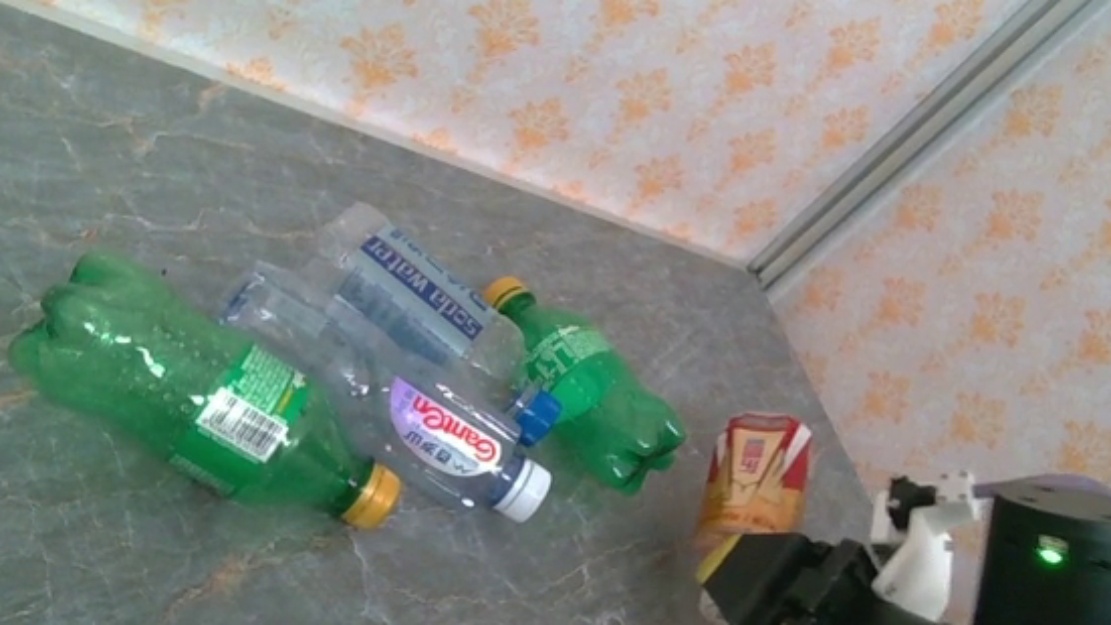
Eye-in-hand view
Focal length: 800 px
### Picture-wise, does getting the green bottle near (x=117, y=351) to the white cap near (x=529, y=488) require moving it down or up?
Down

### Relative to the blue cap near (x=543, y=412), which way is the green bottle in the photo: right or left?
Left

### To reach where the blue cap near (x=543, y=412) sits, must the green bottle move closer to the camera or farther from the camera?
Farther

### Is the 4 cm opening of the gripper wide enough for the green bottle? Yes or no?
No

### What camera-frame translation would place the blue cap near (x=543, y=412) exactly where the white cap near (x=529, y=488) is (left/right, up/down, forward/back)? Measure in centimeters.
Left: 0.6 cm; down: 3.9 cm; back: 3.9 cm

